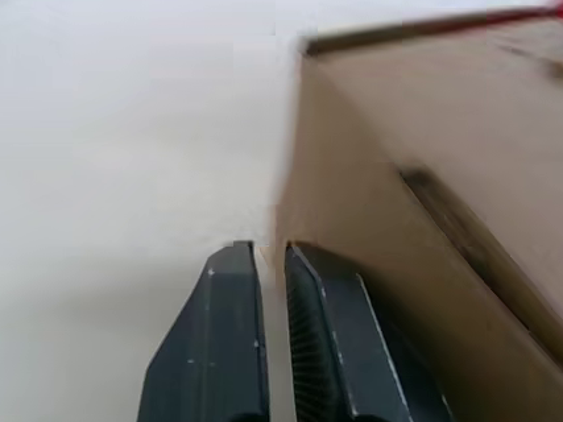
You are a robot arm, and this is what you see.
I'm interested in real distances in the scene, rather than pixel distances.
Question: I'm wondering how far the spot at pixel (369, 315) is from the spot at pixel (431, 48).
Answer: 63 mm.

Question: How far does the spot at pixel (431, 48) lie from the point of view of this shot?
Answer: 108 mm.

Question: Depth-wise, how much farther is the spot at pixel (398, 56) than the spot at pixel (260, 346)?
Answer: 39 mm.

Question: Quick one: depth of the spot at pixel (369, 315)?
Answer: 69 mm.

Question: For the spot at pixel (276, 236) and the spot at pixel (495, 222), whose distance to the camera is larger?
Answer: The spot at pixel (276, 236).

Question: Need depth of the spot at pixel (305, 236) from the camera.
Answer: 104 mm.

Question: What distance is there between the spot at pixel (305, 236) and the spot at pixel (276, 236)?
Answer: 21 mm.

